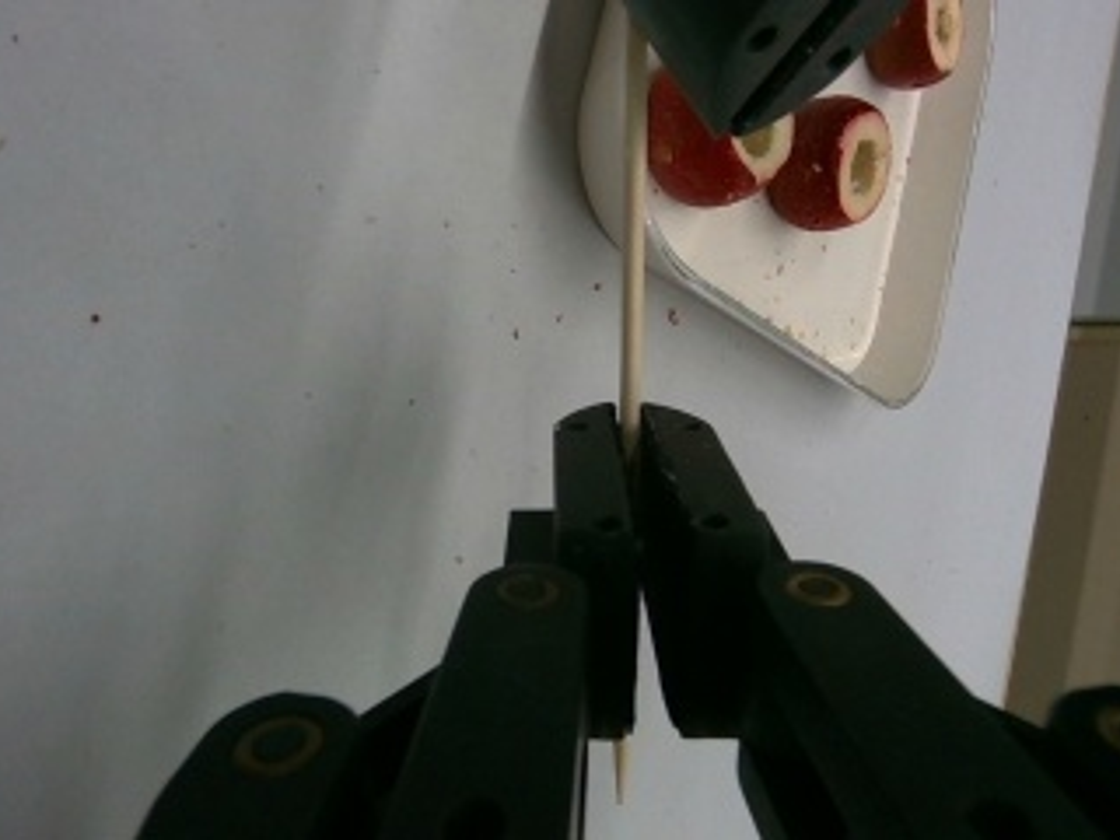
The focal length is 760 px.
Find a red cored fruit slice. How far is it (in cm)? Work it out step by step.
Pixel: (827, 183)
Edges: (812, 228), (860, 100)
Apparent size = √((860 − 812)² + (228 − 100)²) = 137 px
Real size ≈ 3.0 cm
Distance from the camera = focal length × real size ÷ apparent size = 760 × 3.0 ÷ 137 = 16.6 cm
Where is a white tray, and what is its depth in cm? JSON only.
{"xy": [834, 292], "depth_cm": 21.4}
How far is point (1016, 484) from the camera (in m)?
0.363
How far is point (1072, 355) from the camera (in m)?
1.252
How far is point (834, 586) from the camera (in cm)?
6.8
